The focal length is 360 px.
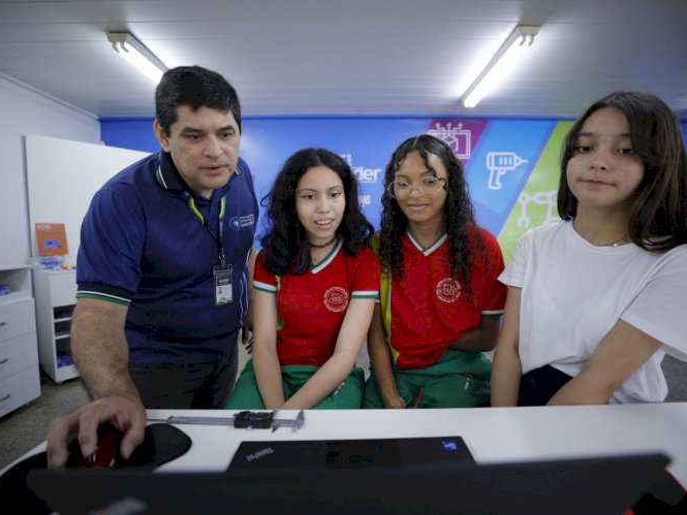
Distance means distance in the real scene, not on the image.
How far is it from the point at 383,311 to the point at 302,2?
6.96 ft

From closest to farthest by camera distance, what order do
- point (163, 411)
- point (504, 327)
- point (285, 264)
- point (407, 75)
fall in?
point (163, 411)
point (504, 327)
point (285, 264)
point (407, 75)

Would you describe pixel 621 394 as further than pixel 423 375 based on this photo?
No

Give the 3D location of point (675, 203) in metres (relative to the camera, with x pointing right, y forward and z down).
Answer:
(0.82, 0.85, -0.13)

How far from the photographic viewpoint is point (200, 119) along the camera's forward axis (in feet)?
4.00

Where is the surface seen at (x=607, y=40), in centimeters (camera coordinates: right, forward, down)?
(208, 274, -171)

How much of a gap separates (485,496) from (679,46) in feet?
13.5

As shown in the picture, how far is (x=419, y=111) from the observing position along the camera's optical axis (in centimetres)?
432

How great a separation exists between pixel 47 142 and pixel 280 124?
2286mm

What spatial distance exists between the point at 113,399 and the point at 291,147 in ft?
13.6

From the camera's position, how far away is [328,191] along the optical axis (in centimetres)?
131

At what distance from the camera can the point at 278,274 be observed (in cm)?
135

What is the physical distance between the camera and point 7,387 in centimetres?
254

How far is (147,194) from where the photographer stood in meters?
1.31

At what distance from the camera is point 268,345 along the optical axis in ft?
4.18

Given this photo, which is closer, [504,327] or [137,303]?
[504,327]

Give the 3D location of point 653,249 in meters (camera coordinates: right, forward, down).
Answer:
(0.78, 0.87, -0.02)

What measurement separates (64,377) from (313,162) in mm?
3119

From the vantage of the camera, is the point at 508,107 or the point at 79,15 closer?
the point at 79,15

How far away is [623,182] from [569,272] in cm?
27

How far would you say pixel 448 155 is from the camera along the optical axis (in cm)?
138

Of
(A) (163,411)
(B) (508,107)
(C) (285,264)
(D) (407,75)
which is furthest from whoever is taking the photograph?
(B) (508,107)

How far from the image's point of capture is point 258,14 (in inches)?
97.1
